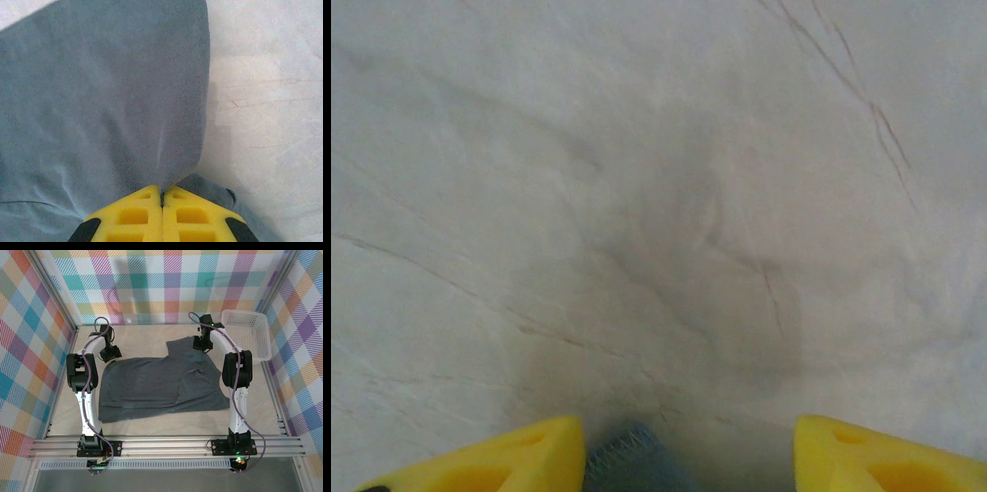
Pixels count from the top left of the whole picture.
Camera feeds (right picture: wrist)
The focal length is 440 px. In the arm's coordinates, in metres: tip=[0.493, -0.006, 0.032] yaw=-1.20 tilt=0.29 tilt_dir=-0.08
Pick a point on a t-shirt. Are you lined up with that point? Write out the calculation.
T-shirt: pixel (633, 479)
Where the gripper would land: (689, 406)
Gap right in the picture ~ -0.013 m
Gap up in the picture ~ -0.015 m
Picture right, in the arm's axes = (cos(yaw), sin(yaw)) = (cos(-1.20), sin(-1.20)) = (0.362, -0.932)
Picture up, in the arm's axes = (-sin(yaw), cos(yaw)) = (0.932, 0.362)
Move = gap right * picture right + gap up * picture up = -0.013 * (0.362, -0.932) + (-0.015) * (0.932, 0.362) = (-0.019, 0.007) m
New position = tip + move = (0.493, -0.006) + (-0.019, 0.007) = (0.474, 0.001) m
Length of the move = sqrt((-0.019)**2 + 0.007**2) = 0.02025 m
Lined up (within 0.02 m)? 0.02025 >= 0.02, so no
